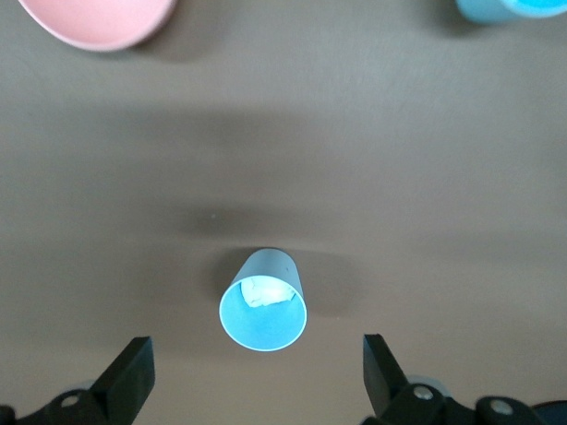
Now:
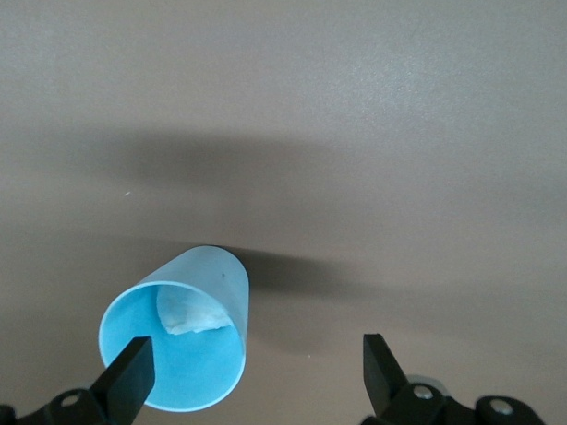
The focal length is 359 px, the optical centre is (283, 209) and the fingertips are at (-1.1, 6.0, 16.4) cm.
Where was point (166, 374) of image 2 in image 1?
[252, 330]
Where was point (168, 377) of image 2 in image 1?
[257, 334]
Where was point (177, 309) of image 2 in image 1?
[254, 292]
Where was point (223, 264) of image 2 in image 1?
[284, 261]
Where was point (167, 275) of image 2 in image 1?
[249, 273]
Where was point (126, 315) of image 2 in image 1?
[229, 300]
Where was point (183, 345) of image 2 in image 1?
[260, 313]
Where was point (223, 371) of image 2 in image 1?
[292, 327]
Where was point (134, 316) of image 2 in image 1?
[232, 300]
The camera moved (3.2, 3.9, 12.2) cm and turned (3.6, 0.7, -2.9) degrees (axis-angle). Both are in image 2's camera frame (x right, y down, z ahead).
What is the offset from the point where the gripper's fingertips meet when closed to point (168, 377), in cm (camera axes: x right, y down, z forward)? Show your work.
In image 1: (257, 334)
Lens distortion: small
Without the rotation = (257, 334) rotated by (-3.6, -0.7, 2.9) degrees = (245, 358)
Parallax in x = 245 - 168 = 77 px
Pixels from centre = 245 - 283 = -38 px
Depth = (focal length * move right - pixels from centre * move ahead) / parallax = (359 * 3.2 - (-38) * 12.2) / 77 = (1148.8 - (-463.6)) / 77 = 1612.4 / 77 = 20.9 cm
Right of the camera = (x - centre x) * depth / focal length = (168 - 283) * 20.9 / 359 = -6.7 cm
Down from the camera = (y - centre y) * depth / focal length = (377 - 209) * 20.9 / 359 = 9.8 cm
Offset = (right, down, depth) - fingertips = (-6.7, 9.8, 20.9) - (-1.1, 6.0, 16.4) = (-5.6, 3.8, 4.5) cm
Would closing now pinch that exact spot? no
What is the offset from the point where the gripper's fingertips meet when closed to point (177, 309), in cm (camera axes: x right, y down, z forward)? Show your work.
In image 1: (254, 292)
Lens distortion: small
Without the rotation = (254, 292) rotated by (-3.6, -0.7, 2.9) degrees = (244, 315)
Parallax in x = 244 - 177 = 67 px
Pixels from centre = 244 - 283 = -39 px
Depth = (focal length * move right - pixels from centre * move ahead) / parallax = (359 * 3.2 - (-39) * 12.2) / 67 = (1148.8 - (-475.8)) / 67 = 1624.6 / 67 = 24.2 cm
Right of the camera = (x - centre x) * depth / focal length = (177 - 283) * 24.2 / 359 = -7.1 cm
Down from the camera = (y - centre y) * depth / focal length = (309 - 209) * 24.2 / 359 = 6.7 cm
Offset = (right, down, depth) - fingertips = (-7.1, 6.7, 24.2) - (-1.1, 6.0, 16.4) = (-6.0, 0.7, 7.8) cm
Would closing now pinch that exact spot? no
